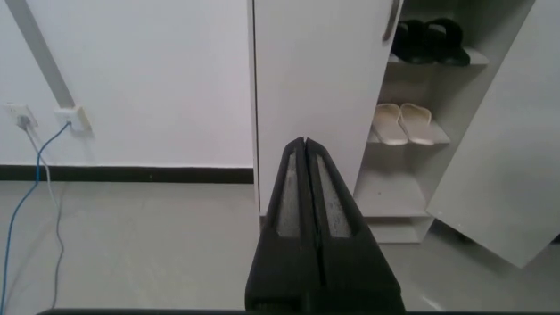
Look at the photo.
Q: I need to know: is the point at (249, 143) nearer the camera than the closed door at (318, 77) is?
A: Nope.
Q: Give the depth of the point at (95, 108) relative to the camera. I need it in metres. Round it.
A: Close to 0.84 m.
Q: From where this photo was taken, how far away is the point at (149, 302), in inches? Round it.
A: I'd say 28 in.
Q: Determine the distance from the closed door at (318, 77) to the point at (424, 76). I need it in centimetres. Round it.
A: Approximately 43 cm.
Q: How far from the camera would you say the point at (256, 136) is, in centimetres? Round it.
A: The point at (256, 136) sits about 58 cm away.
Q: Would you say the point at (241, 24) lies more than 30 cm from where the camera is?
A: Yep.
